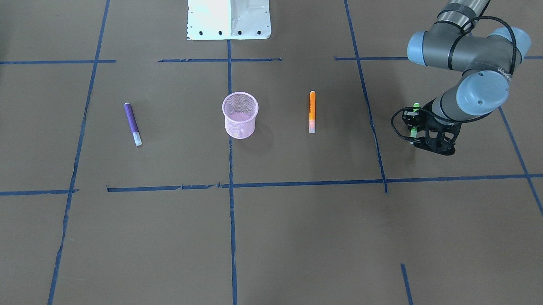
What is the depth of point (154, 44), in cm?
101.4
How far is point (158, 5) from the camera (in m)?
1.074
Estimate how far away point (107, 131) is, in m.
0.882
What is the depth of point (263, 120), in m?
0.919
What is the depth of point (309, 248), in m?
0.781
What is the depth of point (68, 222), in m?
0.782
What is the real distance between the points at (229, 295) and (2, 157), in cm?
67.7
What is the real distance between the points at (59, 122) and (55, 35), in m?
0.320
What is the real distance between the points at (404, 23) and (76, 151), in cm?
107.8
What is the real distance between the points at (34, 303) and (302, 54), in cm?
94.2
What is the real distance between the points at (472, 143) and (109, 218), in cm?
99.4
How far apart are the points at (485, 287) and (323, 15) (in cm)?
88.8
